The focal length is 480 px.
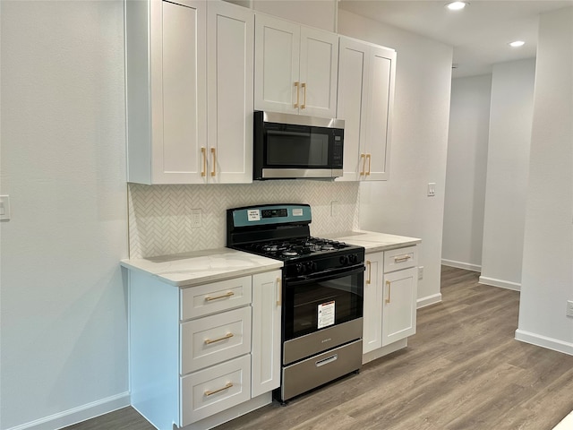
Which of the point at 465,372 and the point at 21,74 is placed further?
the point at 465,372

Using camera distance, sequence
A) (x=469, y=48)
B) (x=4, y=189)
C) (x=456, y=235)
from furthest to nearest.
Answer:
(x=456, y=235), (x=469, y=48), (x=4, y=189)

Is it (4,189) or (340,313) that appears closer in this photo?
(4,189)

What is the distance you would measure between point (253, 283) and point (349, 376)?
115 centimetres

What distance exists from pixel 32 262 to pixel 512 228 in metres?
5.14

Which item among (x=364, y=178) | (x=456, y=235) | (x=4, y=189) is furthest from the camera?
(x=456, y=235)

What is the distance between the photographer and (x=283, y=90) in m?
3.03

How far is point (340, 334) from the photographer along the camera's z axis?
10.3ft

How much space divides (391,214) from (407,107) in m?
1.00

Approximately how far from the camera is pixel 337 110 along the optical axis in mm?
3373

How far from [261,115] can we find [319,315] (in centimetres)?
128

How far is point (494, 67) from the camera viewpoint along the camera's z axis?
18.6ft

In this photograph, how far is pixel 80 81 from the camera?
2.52 metres

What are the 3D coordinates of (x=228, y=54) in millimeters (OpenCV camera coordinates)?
(-329, -916, 2729)

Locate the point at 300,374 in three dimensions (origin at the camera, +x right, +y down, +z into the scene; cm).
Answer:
(8, 97, 291)

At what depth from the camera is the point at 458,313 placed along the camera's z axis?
4.72 m

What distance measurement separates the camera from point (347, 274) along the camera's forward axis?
311 cm

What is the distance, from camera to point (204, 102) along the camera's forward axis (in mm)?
2652

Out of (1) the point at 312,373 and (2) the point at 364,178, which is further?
(2) the point at 364,178

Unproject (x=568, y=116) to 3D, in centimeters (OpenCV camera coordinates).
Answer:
(216, -76, 366)

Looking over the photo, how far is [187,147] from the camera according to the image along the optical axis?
260 cm

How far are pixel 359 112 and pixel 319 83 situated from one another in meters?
0.46

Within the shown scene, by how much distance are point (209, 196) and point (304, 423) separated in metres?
1.47
